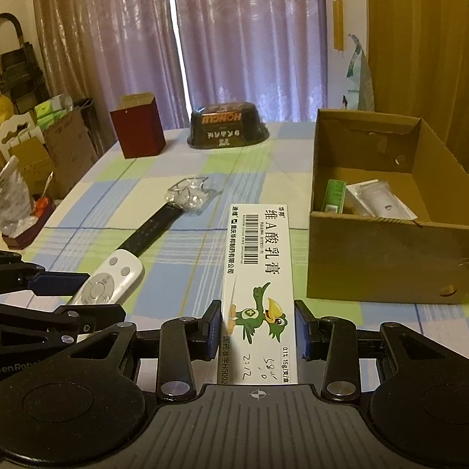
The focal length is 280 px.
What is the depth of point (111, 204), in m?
0.536
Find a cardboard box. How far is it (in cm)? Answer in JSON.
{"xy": [427, 260], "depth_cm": 25.7}
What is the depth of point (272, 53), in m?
1.284
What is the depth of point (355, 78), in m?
0.506
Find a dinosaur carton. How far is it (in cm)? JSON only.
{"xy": [257, 351], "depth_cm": 11.6}
